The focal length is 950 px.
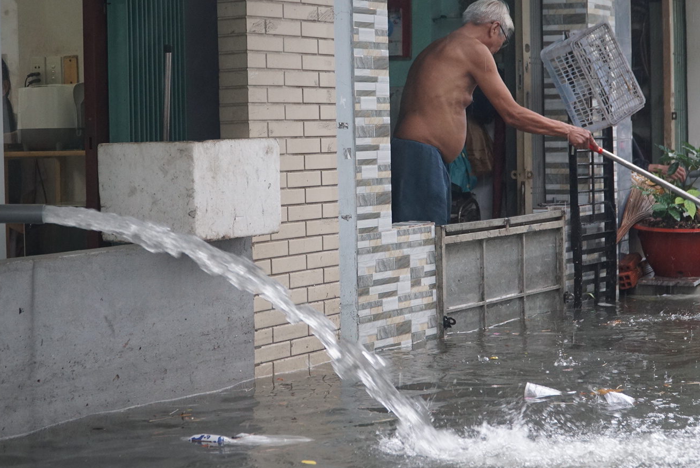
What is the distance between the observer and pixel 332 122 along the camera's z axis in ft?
20.2

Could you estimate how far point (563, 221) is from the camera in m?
8.22

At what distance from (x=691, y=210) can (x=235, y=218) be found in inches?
214

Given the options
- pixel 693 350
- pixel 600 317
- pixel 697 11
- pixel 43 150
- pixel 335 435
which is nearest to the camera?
pixel 335 435

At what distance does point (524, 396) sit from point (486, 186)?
4.02 m

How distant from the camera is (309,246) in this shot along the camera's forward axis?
19.6ft

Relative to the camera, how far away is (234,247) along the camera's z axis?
5386 millimetres

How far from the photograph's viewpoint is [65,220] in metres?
4.07

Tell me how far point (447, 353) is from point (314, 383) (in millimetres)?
1236

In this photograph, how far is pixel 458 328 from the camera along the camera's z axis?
7245 millimetres

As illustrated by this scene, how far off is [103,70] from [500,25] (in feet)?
11.3

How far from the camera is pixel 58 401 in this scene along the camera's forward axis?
4.65m

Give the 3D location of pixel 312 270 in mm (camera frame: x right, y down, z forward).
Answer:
(-236, 232, 6019)

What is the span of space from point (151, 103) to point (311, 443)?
2296 millimetres

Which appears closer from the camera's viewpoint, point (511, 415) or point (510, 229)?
point (511, 415)

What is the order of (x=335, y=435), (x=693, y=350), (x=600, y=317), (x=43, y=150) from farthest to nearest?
(x=600, y=317) → (x=693, y=350) → (x=43, y=150) → (x=335, y=435)

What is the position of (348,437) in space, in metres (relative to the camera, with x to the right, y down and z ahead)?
(-0.01, 0.94, 4.42)

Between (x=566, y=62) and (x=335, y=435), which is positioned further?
(x=566, y=62)

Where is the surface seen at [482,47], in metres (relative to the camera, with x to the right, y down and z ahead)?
(1.02, -1.44, 7.38)

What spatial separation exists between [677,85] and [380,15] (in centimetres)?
682

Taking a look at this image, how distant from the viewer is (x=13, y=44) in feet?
16.6

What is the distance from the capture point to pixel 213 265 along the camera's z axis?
5045 millimetres
